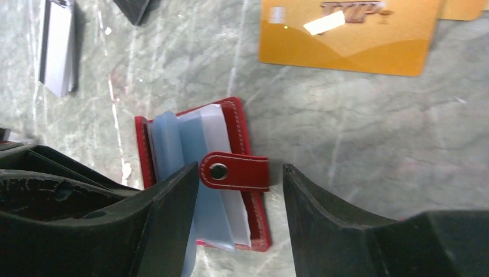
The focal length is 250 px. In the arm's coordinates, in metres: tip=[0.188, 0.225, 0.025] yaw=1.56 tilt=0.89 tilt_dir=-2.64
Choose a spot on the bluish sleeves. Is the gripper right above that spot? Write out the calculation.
Bluish sleeves: at (173, 135)
Where the gripper would land: (239, 168)
Error right in the picture: about -0.037 m
Error up in the picture: about 0.020 m
Picture right, in the arm's axes = (cos(yaw), sin(yaw)) = (cos(1.56), sin(1.56)) = (0.011, 1.000)
Picture up, in the arm's axes = (-sin(yaw), cos(yaw)) = (-1.000, 0.011)
Move = error right * picture right + error up * picture up = -0.037 * (0.011, 1.000) + 0.020 * (-1.000, 0.011) = (-0.020, -0.037) m
Target = tip + move = (0.188, 0.225) + (-0.020, -0.037) = (0.168, 0.188) m
Length of the move = sqrt((-0.020)^2 + (-0.037)^2) = 0.042 m
Lined up (within 0.02 m)? 0.042 >= 0.02, so no
